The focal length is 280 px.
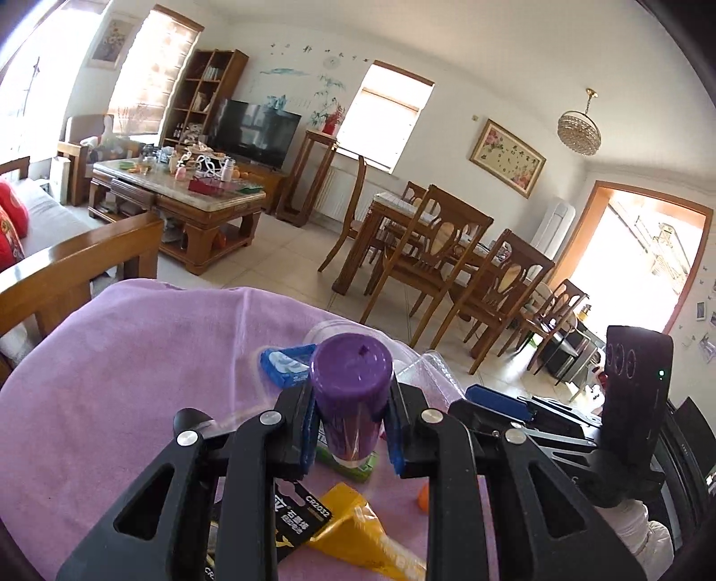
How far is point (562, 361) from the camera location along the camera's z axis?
7.703 feet

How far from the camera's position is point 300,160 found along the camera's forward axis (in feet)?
9.045

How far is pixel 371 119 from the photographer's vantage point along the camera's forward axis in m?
2.837

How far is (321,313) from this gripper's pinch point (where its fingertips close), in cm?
25.3

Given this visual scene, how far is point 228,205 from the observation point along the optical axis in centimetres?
146.2

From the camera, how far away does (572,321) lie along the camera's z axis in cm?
204.8

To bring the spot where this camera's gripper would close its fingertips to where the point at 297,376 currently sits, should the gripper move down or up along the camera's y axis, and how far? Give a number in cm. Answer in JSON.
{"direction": "down", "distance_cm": 3.9}

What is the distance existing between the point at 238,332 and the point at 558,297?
2.981 meters

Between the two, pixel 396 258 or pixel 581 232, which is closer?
pixel 396 258

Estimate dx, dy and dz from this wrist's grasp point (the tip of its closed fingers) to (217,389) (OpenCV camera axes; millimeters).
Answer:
(-121, 46, 90)

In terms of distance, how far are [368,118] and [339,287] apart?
226.7cm

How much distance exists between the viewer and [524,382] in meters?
2.104

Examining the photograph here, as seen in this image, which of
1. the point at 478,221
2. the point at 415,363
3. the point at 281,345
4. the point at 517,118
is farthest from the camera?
the point at 517,118

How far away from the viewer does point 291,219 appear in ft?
9.639

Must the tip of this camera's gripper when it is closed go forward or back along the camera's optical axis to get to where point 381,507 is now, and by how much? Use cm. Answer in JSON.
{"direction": "forward", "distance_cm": 5.3}

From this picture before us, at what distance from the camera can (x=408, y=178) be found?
3.074 m

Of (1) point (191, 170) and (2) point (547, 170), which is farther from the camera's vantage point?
(2) point (547, 170)

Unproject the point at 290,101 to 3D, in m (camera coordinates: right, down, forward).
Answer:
(-0.774, -2.482, 2.758)

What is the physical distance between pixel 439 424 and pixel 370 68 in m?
3.737

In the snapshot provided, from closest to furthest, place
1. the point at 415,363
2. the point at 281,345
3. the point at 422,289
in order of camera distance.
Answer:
the point at 281,345
the point at 415,363
the point at 422,289

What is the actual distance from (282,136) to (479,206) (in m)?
2.516

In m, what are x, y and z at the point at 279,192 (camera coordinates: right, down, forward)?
(-0.813, -1.198, 2.875)

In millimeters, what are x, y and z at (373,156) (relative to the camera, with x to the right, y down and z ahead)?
(264, -1731, 3032)

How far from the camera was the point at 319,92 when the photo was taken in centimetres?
268.8

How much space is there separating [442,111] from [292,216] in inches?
87.44

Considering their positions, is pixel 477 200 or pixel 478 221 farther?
pixel 477 200

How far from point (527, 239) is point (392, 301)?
89.72 inches
